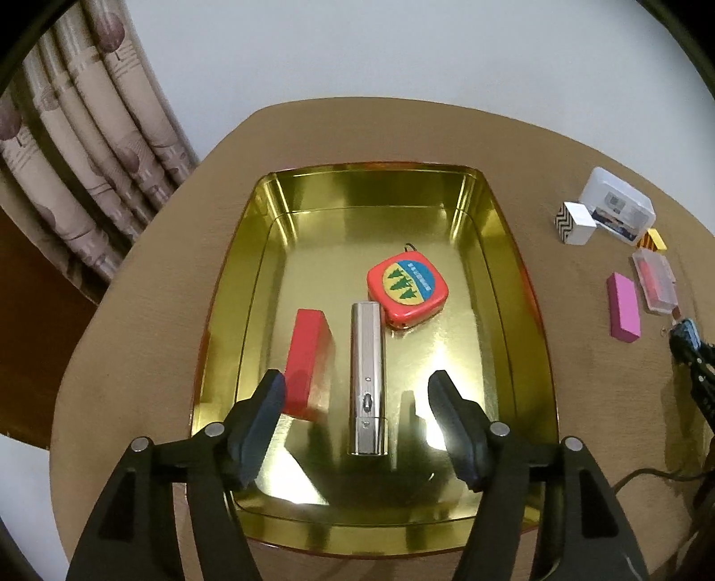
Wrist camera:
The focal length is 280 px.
what depth is the point at x=296, y=449 at roughly 15.0 cm
farther from camera: the point at x=183, y=317 than the point at x=262, y=506? (Y/N) Y
Which one is deeper in the image, the point at x=358, y=247 or the point at x=298, y=101? the point at x=298, y=101
Please identify which of the point at x=133, y=220 and the point at x=488, y=460 is nearest the camera. the point at x=488, y=460
Could you work out the distance between the point at x=358, y=247 and the point at x=298, y=101? roughly 42.8 cm
